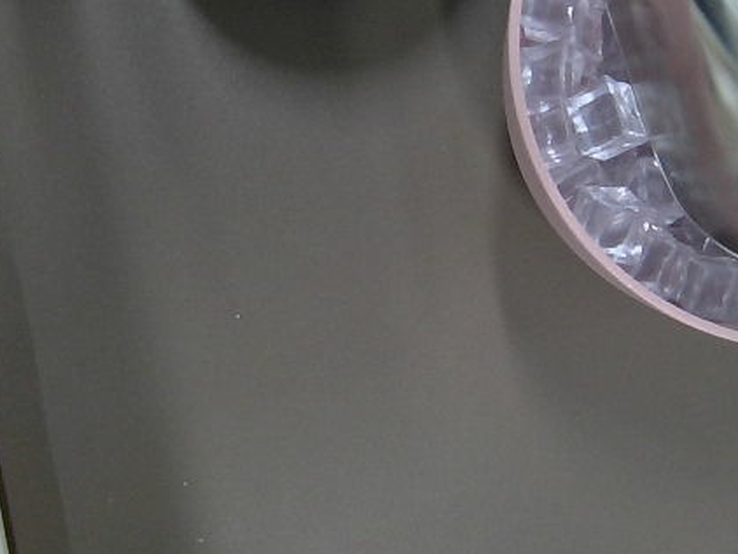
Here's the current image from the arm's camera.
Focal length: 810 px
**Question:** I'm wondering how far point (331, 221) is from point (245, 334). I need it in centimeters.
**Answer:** 6.2 cm

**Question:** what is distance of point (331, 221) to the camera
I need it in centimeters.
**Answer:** 35.4 cm

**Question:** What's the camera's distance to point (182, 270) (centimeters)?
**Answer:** 34.7 cm

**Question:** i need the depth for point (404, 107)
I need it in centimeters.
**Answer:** 36.0 cm

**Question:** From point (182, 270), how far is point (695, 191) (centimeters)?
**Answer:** 20.6 cm

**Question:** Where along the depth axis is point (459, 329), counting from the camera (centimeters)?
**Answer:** 35.5 cm

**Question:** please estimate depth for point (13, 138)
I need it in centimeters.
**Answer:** 34.4 cm

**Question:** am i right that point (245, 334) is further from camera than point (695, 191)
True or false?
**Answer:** true

